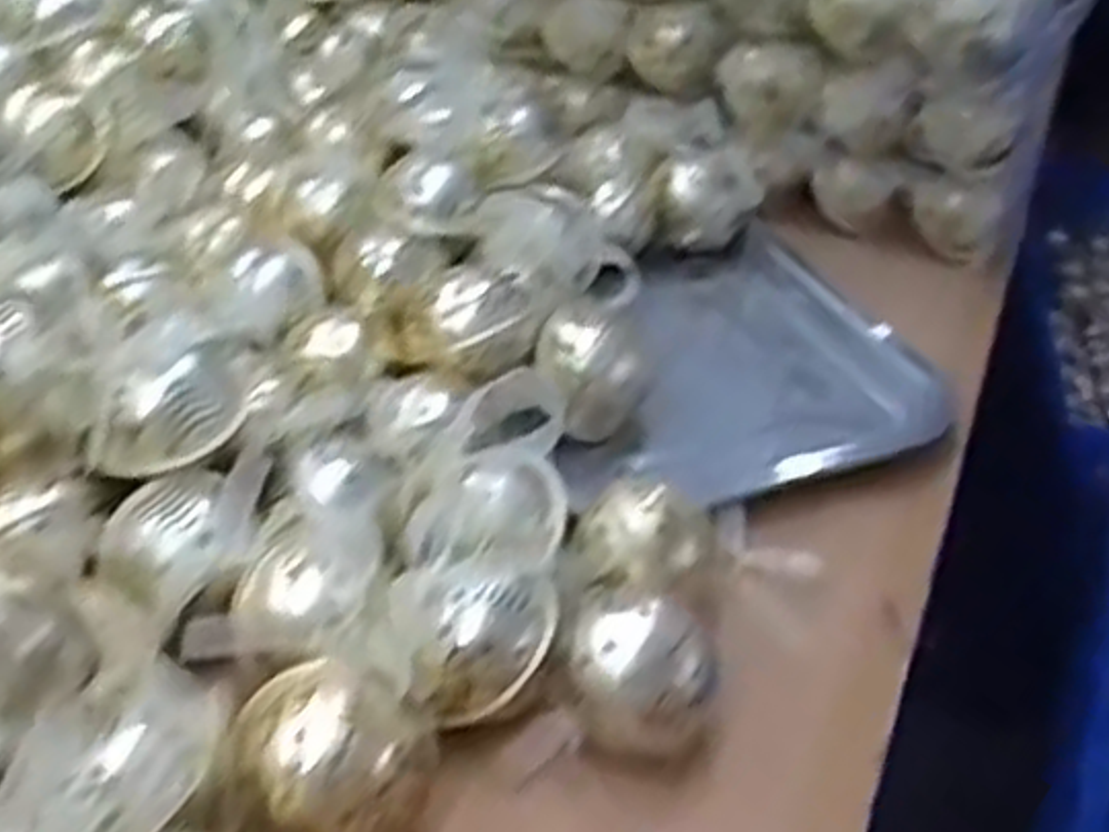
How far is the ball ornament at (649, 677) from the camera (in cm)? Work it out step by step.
Edge pixels: (642, 593), (643, 763)
True span ≈ 5.7 cm
Span in pixels = √((643 - 642)² + (763 - 593)²) = 170 px
Focal length ≈ 1340 px
Depth = focal length × true span / span in pixels = 1340 × 5.7 / 170 = 44.9 cm
